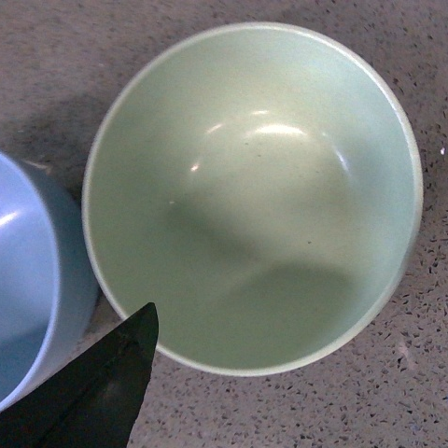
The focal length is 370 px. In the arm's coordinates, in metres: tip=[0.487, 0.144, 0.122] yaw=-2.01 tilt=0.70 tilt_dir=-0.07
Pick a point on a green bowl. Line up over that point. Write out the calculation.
Green bowl: at (253, 204)
Spot straight below the gripper: (330, 297)
Error right in the picture ≈ -0.038 m
Error up in the picture ≈ 0.044 m
Picture right, in the arm's axes = (cos(yaw), sin(yaw)) = (cos(-2.01), sin(-2.01)) = (-0.425, -0.905)
Picture up, in the arm's axes = (-sin(yaw), cos(yaw)) = (0.905, -0.425)
Move = error right · picture right + error up · picture up = -0.038 · (-0.425, -0.905) + 0.044 · (0.905, -0.425) = (0.056, 0.016) m
Goal = tip + move = (0.487, 0.144) + (0.056, 0.016) = (0.543, 0.160) m
Length of the move = √(0.056² + 0.016²) = 0.058 m
Lined up to begin with (within 0.02 m)? 0.058 ≥ 0.02, so no
